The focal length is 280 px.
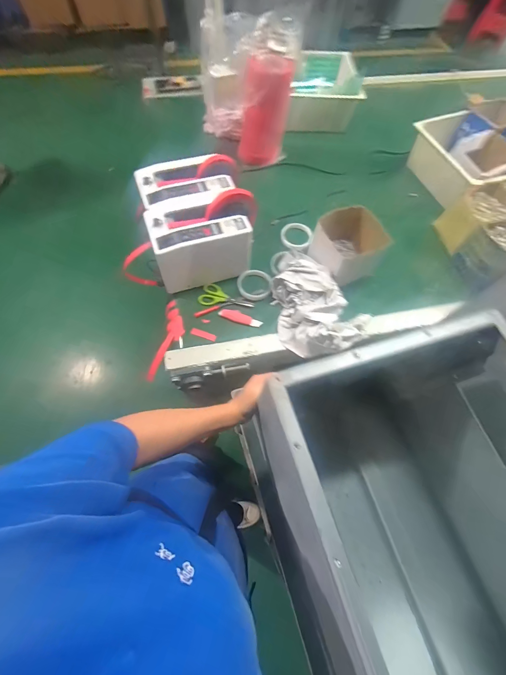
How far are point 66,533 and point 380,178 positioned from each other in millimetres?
1067

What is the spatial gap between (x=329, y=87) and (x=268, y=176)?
0.395 meters

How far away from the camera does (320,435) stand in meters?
0.554

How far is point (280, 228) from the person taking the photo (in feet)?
2.535

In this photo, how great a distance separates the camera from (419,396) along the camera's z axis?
50.5cm

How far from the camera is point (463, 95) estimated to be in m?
1.067

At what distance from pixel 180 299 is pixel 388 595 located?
700 millimetres

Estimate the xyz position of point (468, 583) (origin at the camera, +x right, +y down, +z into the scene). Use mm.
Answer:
(371, 423, 477)

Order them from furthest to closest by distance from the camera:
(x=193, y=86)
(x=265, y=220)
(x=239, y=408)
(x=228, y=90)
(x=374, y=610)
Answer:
(x=193, y=86) → (x=228, y=90) → (x=265, y=220) → (x=374, y=610) → (x=239, y=408)

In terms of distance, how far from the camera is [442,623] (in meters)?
0.461

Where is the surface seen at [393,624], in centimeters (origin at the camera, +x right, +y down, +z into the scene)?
(23.3, 47.6, 45.9)

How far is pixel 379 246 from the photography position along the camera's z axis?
2.115 feet

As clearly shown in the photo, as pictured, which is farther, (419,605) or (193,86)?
(193,86)

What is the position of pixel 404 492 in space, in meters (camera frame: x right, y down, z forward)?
(0.293, 0.300, 0.535)

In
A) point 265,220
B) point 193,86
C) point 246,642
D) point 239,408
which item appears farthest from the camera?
point 193,86

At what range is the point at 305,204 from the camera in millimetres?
887

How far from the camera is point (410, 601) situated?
471 millimetres

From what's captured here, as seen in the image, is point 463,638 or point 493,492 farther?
point 493,492

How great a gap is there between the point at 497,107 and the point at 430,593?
1274 mm

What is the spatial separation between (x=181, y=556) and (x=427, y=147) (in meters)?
1.102

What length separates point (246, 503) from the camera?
3.626 feet

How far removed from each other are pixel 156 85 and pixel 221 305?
0.961 m
